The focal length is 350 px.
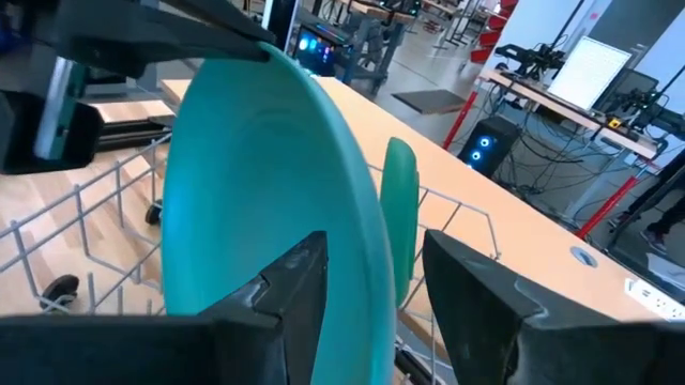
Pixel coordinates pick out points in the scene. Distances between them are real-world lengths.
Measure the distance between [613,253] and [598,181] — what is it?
22.56 inches

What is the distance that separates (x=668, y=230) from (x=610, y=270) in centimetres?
265.3

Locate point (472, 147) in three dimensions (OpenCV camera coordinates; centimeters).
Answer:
(101.8, -33.8, 270.0)

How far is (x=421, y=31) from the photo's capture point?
5332mm

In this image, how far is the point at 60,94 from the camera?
0.16 metres

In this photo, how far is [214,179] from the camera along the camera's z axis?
0.25 meters

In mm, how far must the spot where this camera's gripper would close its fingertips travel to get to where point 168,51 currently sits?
134

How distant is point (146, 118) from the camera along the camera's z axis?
0.81 metres

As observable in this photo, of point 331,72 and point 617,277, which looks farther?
point 331,72

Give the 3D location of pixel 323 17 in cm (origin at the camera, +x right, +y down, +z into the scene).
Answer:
(-20.0, -190.8, 381.8)

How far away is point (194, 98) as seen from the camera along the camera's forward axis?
23.1 cm

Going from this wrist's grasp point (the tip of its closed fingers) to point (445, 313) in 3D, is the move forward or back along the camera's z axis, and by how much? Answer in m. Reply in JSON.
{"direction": "back", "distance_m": 0.019}

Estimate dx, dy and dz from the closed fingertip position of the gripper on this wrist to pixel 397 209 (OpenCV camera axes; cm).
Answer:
(5.5, 0.4, 30.0)

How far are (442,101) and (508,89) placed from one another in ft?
5.03

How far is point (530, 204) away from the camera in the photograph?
9.557 ft

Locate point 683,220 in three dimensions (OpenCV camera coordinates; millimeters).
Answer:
(2723, 245, 2744)

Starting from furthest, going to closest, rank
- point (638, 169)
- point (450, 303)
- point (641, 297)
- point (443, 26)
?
point (443, 26)
point (638, 169)
point (641, 297)
point (450, 303)

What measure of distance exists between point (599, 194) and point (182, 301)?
10.760ft

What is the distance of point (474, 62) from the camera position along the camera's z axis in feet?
18.13

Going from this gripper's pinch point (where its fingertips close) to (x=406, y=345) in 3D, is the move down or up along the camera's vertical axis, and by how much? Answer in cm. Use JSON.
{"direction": "down", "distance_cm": 21.8}

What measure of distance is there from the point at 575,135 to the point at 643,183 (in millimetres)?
596

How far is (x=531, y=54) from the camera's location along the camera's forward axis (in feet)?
9.46

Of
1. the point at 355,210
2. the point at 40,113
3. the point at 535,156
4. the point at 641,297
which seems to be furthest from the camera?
the point at 535,156

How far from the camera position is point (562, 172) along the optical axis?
2.90 metres

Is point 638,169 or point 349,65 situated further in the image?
point 349,65

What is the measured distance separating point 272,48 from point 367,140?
3.160 feet
